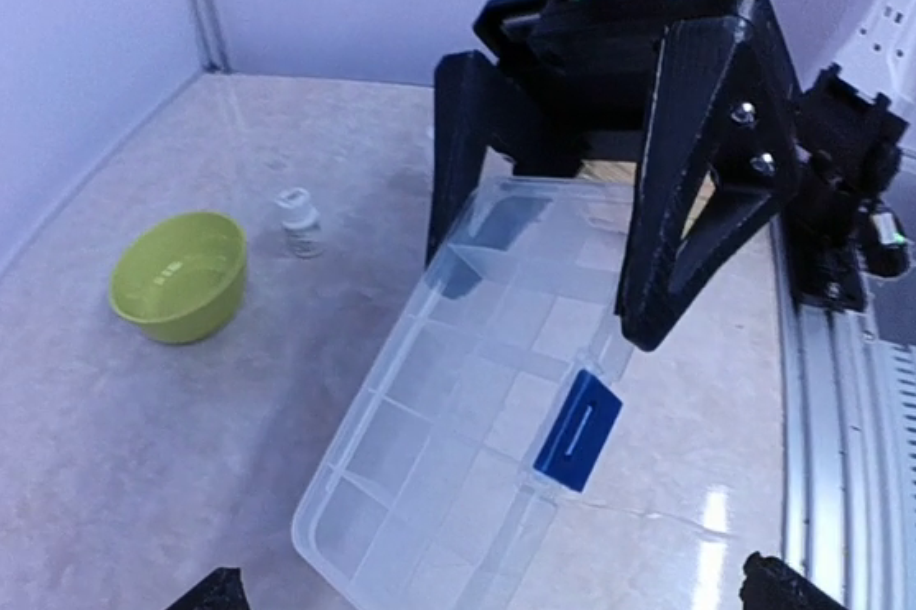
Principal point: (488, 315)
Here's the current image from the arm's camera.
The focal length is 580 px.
[request] From the spot where the gripper fingertips meet, where is the lid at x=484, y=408? I want three numbers in meters, along the camera axes x right, y down, z forward.
[reply] -0.002, -0.028, 0.044
[request] What would the coordinates of the small white bottle be in the camera's reference frame (x right, y down, z forward), in meters?
[reply] -0.143, -0.070, 0.426
[request] where's the blue latch relative to the fingertips? xyz in meters, axes x right, y down, z forward
[reply] 0.017, -0.020, 0.030
